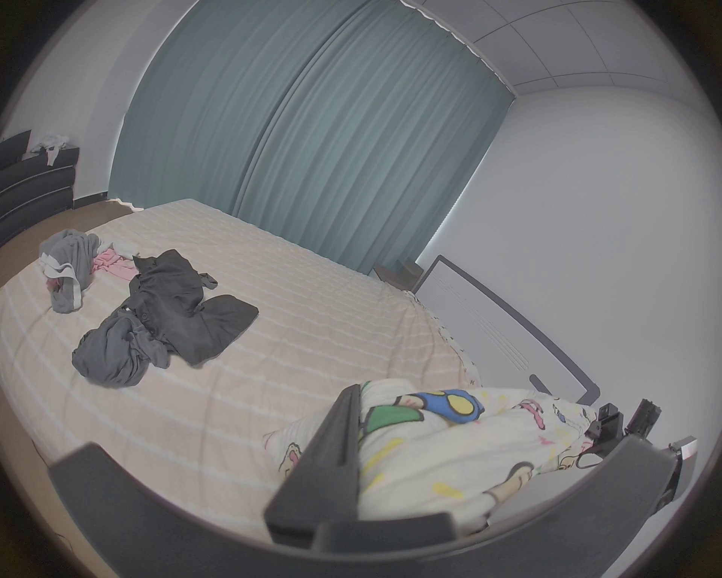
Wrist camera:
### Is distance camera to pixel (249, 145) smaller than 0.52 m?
Nope.

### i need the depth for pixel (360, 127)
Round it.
1.3 m.

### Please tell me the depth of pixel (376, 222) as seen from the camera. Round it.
1.7 m.

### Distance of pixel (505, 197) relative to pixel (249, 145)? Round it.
2.0 m.

